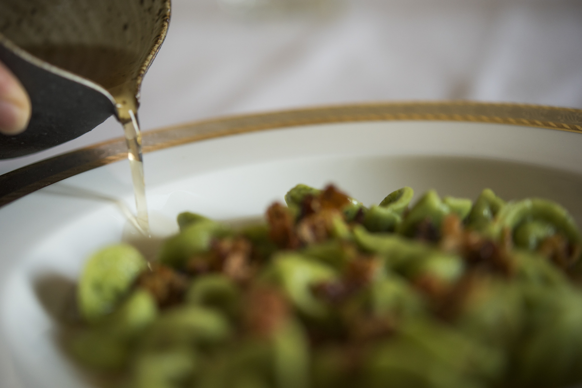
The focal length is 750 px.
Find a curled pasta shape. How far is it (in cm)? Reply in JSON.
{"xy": [107, 280], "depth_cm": 18.6}
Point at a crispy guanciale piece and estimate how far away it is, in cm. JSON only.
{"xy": [475, 247], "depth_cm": 17.5}
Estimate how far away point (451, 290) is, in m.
0.158
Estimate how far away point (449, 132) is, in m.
0.264
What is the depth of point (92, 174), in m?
0.246
